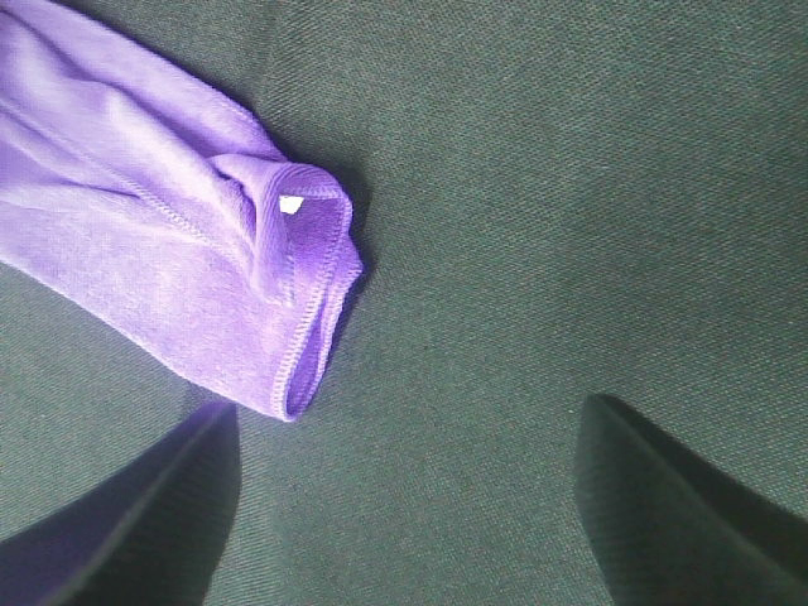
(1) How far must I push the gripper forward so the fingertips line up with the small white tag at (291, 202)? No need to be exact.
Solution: 165 mm
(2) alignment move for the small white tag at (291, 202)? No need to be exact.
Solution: 45 mm to the left; 7 mm up
